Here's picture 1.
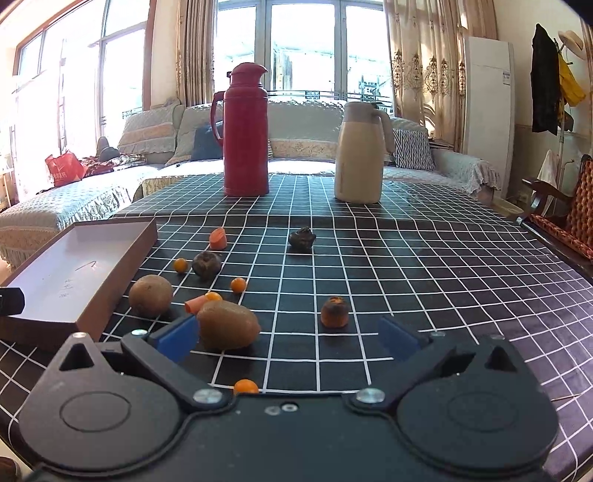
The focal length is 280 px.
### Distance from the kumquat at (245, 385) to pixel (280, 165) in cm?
It's about 157.4 cm.

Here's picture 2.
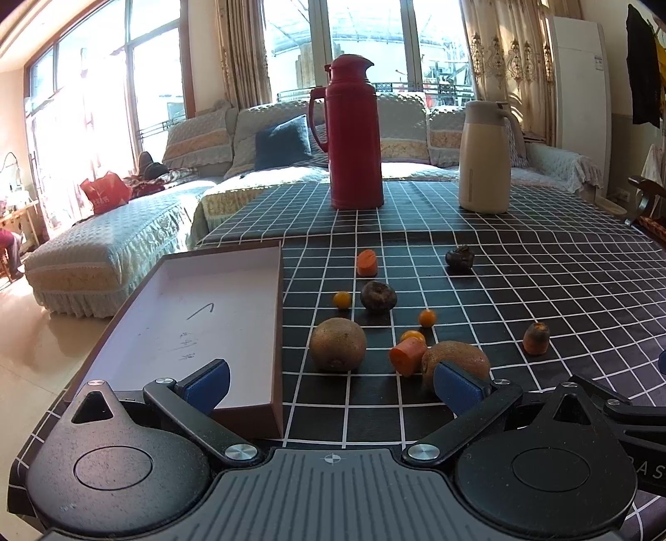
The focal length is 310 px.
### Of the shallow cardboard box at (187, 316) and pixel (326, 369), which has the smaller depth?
I'd say pixel (326, 369).

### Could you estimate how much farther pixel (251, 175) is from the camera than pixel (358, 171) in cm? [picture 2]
Pixel (251, 175) sits 98.3 cm further back.

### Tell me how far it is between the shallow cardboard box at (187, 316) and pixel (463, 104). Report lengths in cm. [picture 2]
Straight line: 261.3 cm.

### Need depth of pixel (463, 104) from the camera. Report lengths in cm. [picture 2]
About 206.7 cm from the camera.

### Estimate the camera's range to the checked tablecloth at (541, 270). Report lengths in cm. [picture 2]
I'd estimate 41.6 cm.

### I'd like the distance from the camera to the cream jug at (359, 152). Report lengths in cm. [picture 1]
60.9 cm, roughly.

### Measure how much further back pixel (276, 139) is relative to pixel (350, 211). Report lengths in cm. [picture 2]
About 113.4 cm further away.

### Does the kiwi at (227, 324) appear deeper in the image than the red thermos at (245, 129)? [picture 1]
No

